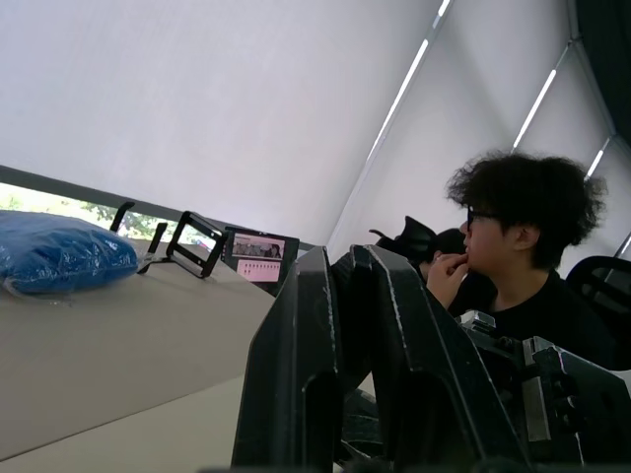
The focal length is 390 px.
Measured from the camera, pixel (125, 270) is 0.506 m away.
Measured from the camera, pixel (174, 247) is 0.745 m away.
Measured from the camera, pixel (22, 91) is 0.640 m away.
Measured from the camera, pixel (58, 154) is 0.715 m away.
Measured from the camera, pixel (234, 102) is 1.037 m away.
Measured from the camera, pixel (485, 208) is 0.776 m away.
